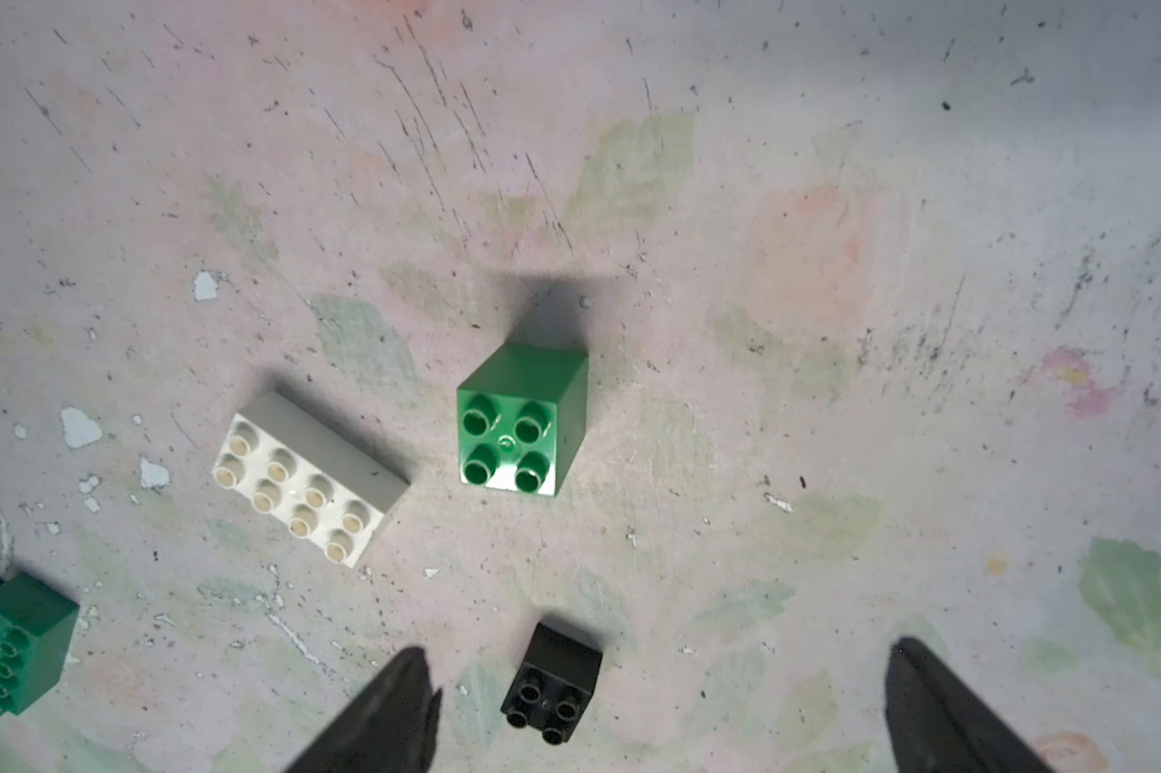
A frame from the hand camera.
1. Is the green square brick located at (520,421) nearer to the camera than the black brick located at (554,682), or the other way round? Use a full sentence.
Weighing the black brick located at (554,682) against the green square brick located at (520,421) for camera distance, the nearer is the green square brick.
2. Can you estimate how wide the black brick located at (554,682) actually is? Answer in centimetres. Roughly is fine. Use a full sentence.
To grasp the black brick located at (554,682), the gripper must open about 3 centimetres.
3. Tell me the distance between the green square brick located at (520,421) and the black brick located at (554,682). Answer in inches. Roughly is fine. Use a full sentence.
Measured point to point, the green square brick located at (520,421) and the black brick located at (554,682) are 5 inches apart.
